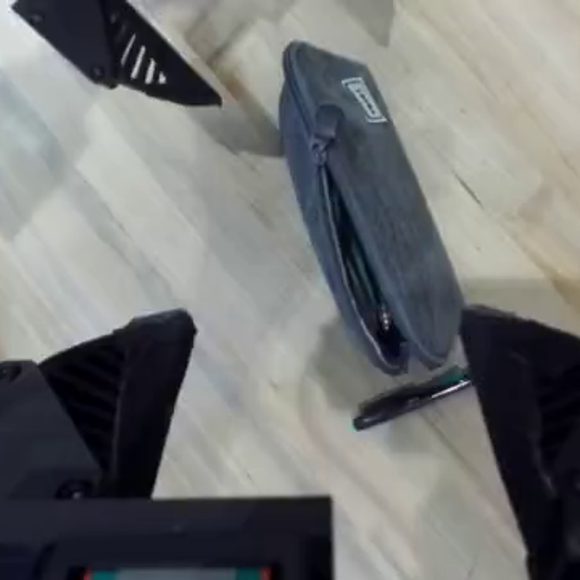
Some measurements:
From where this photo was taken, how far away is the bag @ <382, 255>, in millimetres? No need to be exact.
365 mm
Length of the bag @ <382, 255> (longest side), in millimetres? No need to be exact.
227 mm
